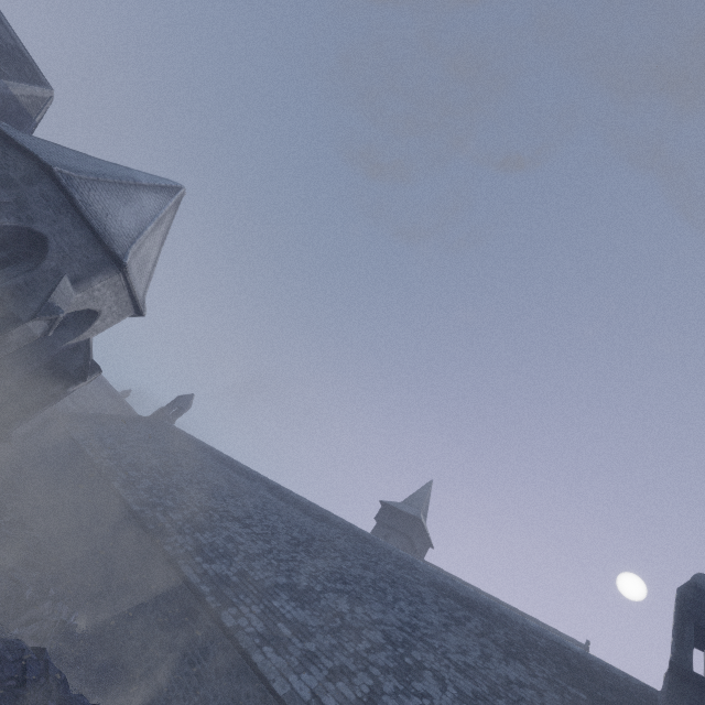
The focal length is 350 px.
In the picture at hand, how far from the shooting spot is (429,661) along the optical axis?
33.3 ft

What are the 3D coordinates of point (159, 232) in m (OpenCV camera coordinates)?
(-7.35, -4.55, 13.41)

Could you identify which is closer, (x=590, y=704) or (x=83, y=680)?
(x=83, y=680)

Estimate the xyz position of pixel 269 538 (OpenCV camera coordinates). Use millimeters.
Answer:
(-3771, 8417, 15984)

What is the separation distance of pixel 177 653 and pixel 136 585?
152 inches

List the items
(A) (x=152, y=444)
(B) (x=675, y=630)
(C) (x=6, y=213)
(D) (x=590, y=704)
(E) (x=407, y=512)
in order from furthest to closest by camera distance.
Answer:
(E) (x=407, y=512) > (A) (x=152, y=444) > (B) (x=675, y=630) > (D) (x=590, y=704) > (C) (x=6, y=213)

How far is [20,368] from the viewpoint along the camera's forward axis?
10625 mm

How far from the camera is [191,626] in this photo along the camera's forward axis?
35.4ft

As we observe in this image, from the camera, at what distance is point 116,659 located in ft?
35.6

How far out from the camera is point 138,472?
70.1ft

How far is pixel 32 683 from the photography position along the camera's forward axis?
6.32 meters

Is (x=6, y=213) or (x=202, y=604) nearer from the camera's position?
(x=6, y=213)

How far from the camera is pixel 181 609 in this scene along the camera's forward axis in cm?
1139

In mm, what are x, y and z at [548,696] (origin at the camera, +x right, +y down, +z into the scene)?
(5330, 9384, 9609)

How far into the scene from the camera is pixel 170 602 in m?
11.8

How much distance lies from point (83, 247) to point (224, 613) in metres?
11.7

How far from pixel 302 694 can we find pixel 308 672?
67 cm

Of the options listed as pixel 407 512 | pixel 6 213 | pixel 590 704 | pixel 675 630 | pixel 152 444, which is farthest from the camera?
pixel 407 512

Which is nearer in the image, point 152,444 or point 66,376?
point 66,376

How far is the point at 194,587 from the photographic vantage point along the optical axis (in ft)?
38.2

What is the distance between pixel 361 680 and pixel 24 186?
613 inches

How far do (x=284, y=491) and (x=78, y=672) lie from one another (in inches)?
557

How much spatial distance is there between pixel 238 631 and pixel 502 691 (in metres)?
7.44
